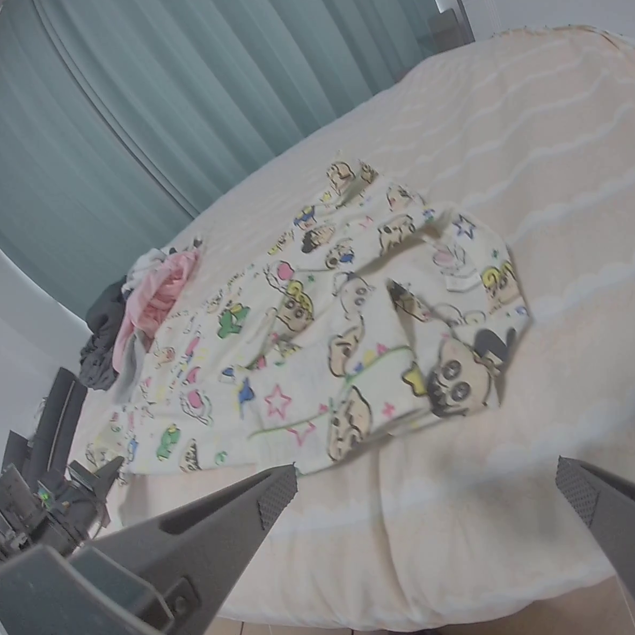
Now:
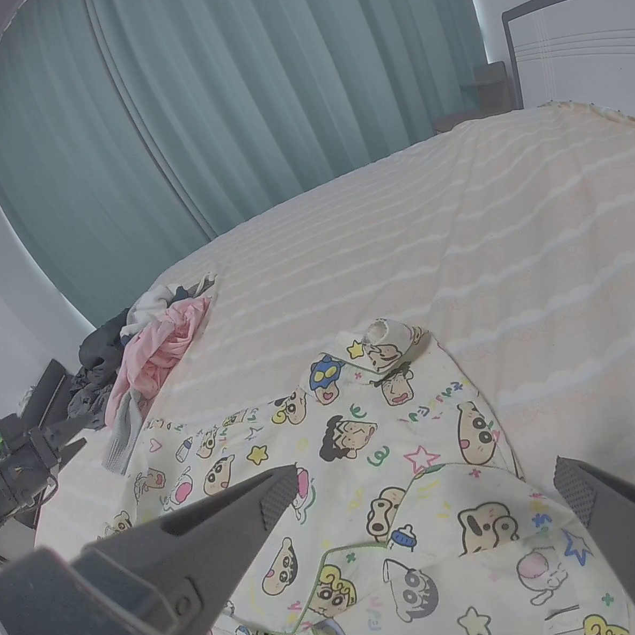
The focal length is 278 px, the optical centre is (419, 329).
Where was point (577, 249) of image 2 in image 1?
[489, 119]
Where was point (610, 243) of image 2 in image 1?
[515, 107]
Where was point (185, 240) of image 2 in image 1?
[168, 224]
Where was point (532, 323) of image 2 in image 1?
[452, 174]
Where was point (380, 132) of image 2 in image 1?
[344, 92]
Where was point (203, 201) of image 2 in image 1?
[183, 184]
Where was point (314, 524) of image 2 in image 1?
[276, 341]
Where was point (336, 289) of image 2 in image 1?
[304, 204]
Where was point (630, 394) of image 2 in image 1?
[528, 190]
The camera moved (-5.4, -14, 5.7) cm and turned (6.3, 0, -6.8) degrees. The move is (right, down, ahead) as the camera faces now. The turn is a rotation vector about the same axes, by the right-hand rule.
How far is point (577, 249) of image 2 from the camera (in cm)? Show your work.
In image 1: (489, 119)
Lens distortion: too large to triangulate
Depth by eye ≈ 28.2 cm
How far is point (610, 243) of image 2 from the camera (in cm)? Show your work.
In image 1: (515, 107)
Lens distortion: too large to triangulate
Depth by eye ≈ 25.9 cm
